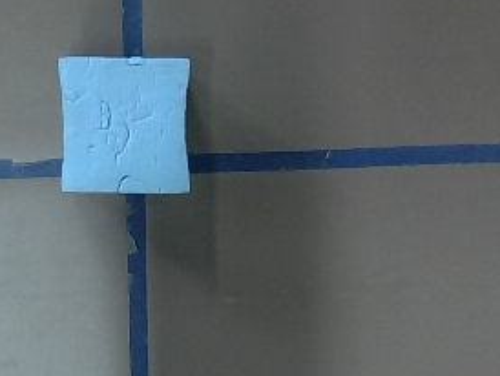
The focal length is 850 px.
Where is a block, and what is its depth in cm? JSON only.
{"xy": [121, 103], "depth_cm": 37.3}
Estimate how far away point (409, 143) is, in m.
0.440
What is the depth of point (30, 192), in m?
0.441
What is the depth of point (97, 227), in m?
0.446
